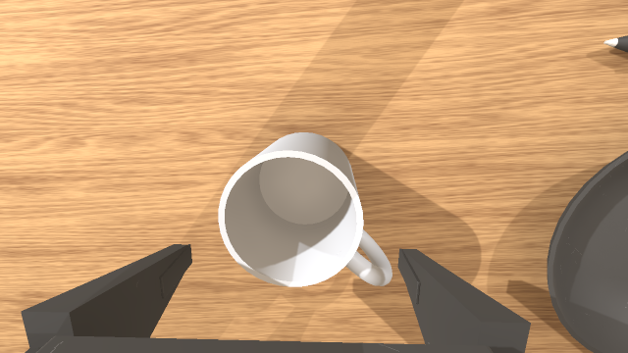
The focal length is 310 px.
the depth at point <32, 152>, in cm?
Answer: 23 centimetres.
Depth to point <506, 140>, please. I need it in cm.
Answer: 20 centimetres.
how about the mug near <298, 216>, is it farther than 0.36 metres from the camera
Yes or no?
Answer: No.
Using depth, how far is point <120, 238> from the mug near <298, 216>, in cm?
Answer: 14 centimetres.
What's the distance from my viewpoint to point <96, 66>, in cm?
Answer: 21 centimetres.
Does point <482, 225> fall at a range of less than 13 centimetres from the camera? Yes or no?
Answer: No.
